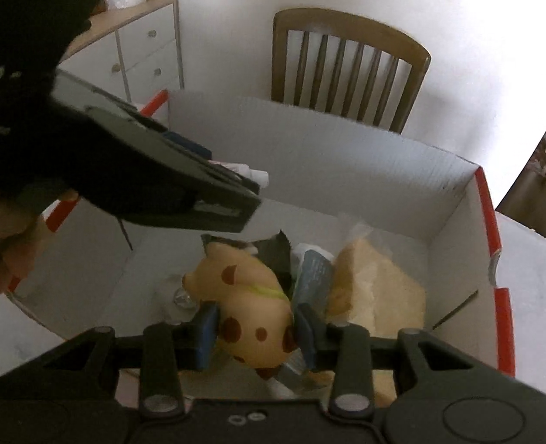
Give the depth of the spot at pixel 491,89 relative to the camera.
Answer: 774 millimeters
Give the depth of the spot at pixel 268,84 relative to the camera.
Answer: 1029 millimeters
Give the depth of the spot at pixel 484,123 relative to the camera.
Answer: 867 millimeters
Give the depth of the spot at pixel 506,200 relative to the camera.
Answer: 1578 millimeters
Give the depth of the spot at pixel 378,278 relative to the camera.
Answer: 203 millimeters
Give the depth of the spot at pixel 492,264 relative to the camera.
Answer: 175 millimeters
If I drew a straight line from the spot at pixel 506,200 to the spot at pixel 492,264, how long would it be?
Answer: 1893 millimeters
